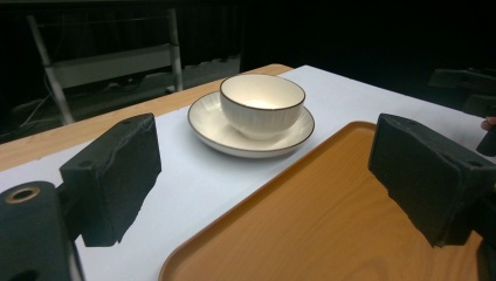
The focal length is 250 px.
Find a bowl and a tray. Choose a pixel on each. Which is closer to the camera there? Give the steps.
Bowl: pixel (262, 98), depth ~ 39.4 cm
Tray: pixel (319, 227), depth ~ 24.6 cm
Comparison: 24.6 < 39.4
Closer: tray
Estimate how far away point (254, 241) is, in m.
0.230
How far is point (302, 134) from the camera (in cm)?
36.4
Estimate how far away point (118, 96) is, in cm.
201.1
